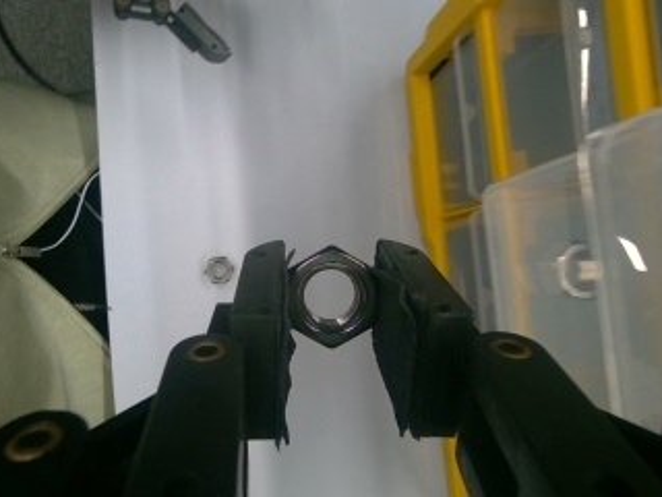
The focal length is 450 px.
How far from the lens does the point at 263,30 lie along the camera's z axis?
0.378 meters

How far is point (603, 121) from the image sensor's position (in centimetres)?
20.8

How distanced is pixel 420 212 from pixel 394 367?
0.308 metres

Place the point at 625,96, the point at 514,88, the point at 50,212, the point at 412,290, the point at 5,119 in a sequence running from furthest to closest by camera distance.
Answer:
the point at 5,119 > the point at 50,212 > the point at 514,88 > the point at 625,96 > the point at 412,290

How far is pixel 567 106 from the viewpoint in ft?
0.773

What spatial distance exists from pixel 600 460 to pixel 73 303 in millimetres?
401

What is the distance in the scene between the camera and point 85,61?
924 millimetres

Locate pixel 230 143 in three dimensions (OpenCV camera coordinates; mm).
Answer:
(-84, -87, 368)

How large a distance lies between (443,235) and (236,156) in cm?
18.2

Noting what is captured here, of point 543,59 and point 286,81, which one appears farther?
point 286,81

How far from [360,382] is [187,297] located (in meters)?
0.161

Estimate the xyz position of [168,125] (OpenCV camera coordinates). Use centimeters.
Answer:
(-13.3, -10.1, 35.8)

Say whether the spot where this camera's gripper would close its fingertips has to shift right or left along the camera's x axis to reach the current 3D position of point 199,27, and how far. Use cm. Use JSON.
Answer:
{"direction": "left", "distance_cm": 7.9}

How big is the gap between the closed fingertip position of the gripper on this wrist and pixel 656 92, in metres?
0.170

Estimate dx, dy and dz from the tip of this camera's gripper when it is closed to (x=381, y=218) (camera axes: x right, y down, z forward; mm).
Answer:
(44, -32, 280)

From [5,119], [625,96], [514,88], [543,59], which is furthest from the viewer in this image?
[5,119]

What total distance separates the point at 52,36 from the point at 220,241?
34.50 inches

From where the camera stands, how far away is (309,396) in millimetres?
372

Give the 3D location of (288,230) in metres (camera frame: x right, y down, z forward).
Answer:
(-0.036, -0.015, 0.375)

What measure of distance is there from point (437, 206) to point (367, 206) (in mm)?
58

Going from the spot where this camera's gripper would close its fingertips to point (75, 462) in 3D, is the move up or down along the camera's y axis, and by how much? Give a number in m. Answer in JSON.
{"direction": "down", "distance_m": 0.019}

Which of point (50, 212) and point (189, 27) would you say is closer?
point (189, 27)

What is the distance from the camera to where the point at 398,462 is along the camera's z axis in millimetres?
386

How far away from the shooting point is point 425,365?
0.080 meters

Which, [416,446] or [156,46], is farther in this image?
[416,446]

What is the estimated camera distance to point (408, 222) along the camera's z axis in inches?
15.66

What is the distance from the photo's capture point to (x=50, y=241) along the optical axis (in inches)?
14.20
